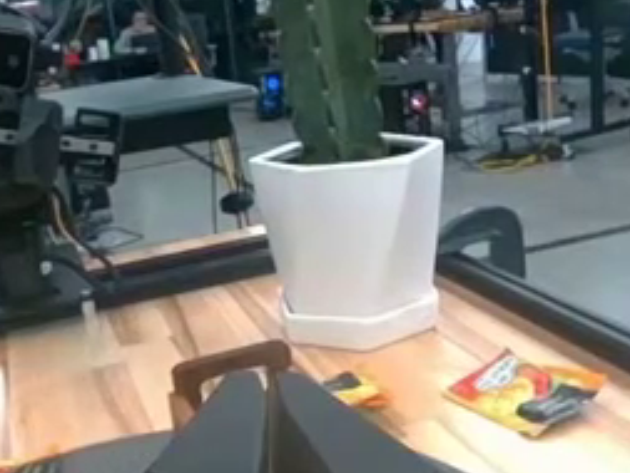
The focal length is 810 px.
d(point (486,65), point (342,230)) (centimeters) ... 536.4
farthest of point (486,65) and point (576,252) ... point (486,65)
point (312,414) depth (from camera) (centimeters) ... 9.1
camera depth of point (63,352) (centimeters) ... 65.5
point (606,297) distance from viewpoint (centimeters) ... 287.3
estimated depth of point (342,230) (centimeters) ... 58.2
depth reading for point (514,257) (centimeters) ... 78.0
